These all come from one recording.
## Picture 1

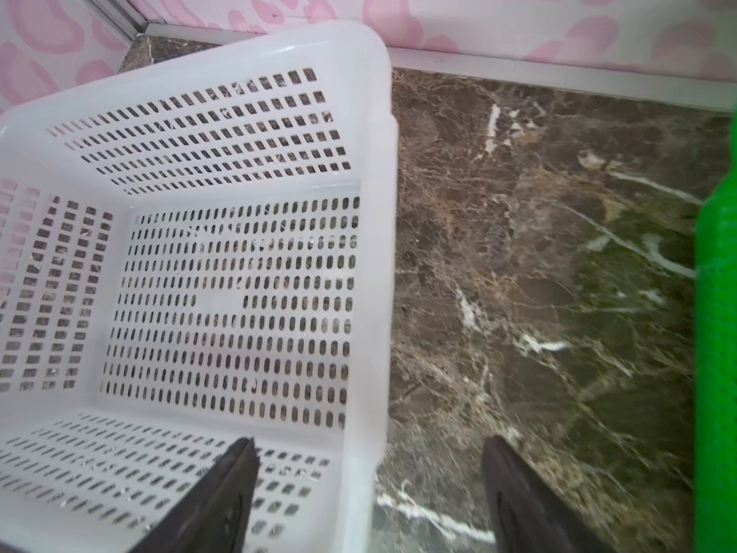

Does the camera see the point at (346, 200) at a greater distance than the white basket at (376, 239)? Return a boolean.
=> True
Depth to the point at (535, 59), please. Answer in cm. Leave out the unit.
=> 26.0
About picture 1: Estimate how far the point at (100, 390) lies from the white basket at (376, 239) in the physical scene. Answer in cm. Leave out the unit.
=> 33.6
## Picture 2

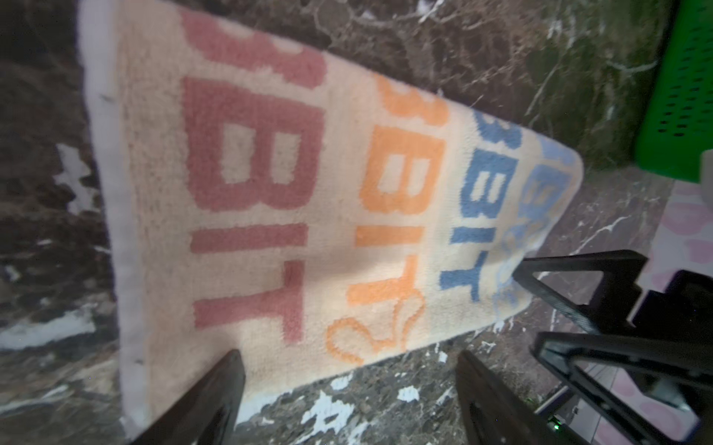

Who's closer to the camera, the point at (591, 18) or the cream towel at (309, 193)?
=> cream towel at (309, 193)
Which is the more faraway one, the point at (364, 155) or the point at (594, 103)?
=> point at (594, 103)
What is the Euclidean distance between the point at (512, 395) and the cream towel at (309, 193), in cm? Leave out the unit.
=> 8.8
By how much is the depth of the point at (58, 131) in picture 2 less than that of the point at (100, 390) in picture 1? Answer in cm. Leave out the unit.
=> 22.7
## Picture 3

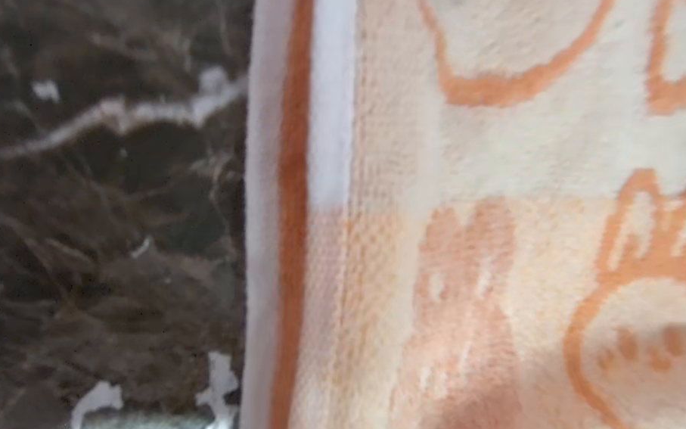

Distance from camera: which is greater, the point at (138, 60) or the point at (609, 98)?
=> point at (609, 98)
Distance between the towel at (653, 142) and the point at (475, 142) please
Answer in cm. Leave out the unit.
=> 4.3
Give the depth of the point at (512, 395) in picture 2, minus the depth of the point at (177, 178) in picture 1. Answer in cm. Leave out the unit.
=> -21.9
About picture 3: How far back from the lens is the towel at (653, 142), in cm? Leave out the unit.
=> 11.4
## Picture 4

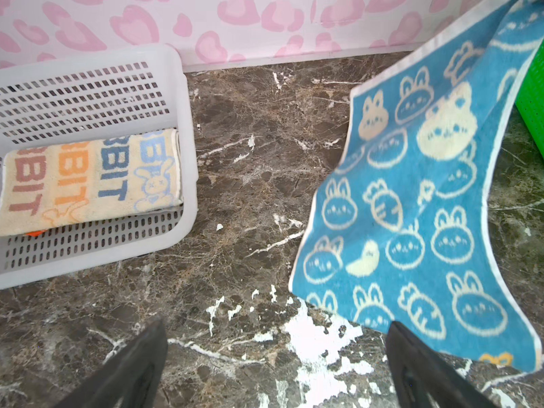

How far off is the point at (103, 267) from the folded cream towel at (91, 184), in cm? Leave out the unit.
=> 11.4
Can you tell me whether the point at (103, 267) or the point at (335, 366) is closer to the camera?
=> point at (335, 366)
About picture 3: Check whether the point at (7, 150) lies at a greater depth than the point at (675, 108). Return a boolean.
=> False
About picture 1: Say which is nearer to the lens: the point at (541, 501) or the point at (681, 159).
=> point at (541, 501)
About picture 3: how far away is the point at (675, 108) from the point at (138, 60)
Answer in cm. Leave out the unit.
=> 10.8
